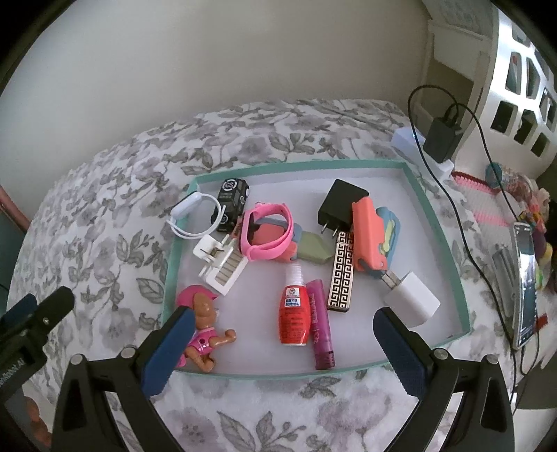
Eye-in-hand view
Does the red bottle stretch wider than 6 cm?
(A) No
(B) Yes
Answer: (A)
distance the red bottle at (293, 314) and the teal-rimmed tray at (432, 217)
(A) 10.2 cm
(B) 5.4 cm
(C) 19.2 cm
(D) 2.9 cm
Answer: (C)
Of the teal-rimmed tray and the purple tube, which is a longer way from the camera?
(A) the teal-rimmed tray
(B) the purple tube
Answer: (A)
